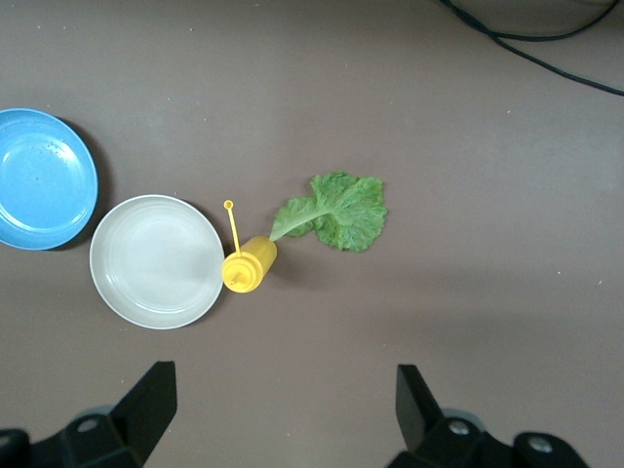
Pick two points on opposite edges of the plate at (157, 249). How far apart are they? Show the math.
Physical size ≈ 19.7 cm
Edges: (156, 195), (156, 328)
Apparent size = 328 - 195 = 133 px
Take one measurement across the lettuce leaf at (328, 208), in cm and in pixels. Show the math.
Physical size ≈ 14.1 cm
Edges: (286, 203), (384, 216)
Apparent size = √((384 - 286)² + (216 - 203)²) = 99 px
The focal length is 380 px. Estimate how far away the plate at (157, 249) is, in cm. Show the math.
Distance from the camera = focal length · physical size / apparent size = 380 · 19.7 / 133 = 56.3 cm
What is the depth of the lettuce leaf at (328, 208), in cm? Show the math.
Distance from the camera = focal length · physical size / apparent size = 380 · 14.1 / 99 = 54.1 cm
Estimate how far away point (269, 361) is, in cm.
58.9
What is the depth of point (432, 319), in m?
0.575
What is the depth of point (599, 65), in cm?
52.2
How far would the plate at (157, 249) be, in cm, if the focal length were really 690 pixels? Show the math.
Distance from the camera = focal length · physical size / apparent size = 690 · 19.7 / 133 = 102.2 cm
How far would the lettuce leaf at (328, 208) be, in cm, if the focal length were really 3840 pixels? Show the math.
Distance from the camera = focal length · physical size / apparent size = 3840 · 14.1 / 99 = 546.9 cm
